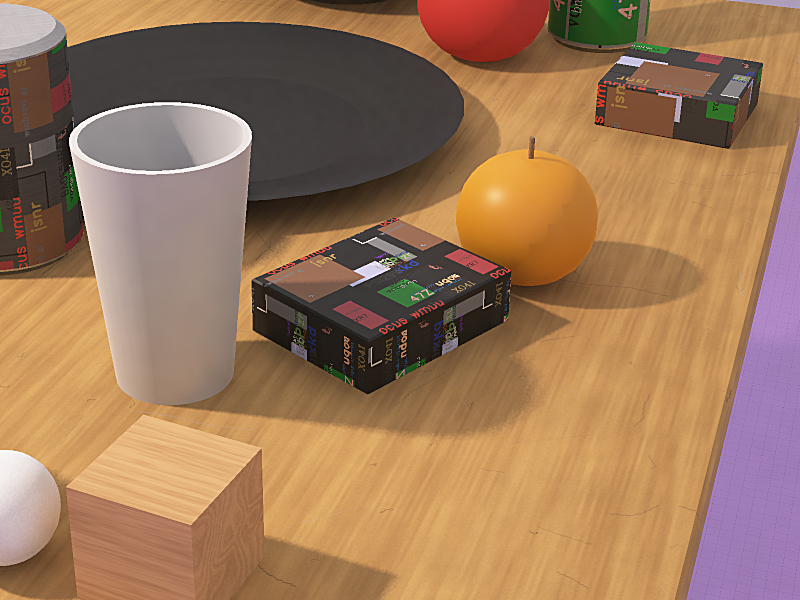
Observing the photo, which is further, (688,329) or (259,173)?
(259,173)

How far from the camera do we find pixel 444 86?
0.884 metres

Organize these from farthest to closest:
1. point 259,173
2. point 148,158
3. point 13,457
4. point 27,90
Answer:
point 259,173
point 27,90
point 148,158
point 13,457

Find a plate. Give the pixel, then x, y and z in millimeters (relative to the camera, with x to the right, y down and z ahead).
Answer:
(285, 95), at (-68, -122, 905)

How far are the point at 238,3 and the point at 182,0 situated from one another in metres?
0.040

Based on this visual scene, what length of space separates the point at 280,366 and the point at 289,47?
355mm

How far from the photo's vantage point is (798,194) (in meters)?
2.275

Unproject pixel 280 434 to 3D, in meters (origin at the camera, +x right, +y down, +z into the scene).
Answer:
(-0.047, 0.053, 0.603)

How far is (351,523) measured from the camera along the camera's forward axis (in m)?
0.555

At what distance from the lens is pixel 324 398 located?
0.627 meters

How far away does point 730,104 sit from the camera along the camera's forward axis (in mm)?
847

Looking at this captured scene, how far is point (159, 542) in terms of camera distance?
48.6cm

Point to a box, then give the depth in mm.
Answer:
(679, 94), 857 mm

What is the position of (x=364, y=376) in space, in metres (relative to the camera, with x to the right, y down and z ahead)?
(-0.015, 0.031, 0.626)

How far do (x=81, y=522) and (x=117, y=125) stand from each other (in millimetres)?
183

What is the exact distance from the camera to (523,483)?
1.897 feet

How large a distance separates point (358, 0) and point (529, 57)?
0.143 metres

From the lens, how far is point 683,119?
33.95 inches

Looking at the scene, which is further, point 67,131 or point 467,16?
point 467,16
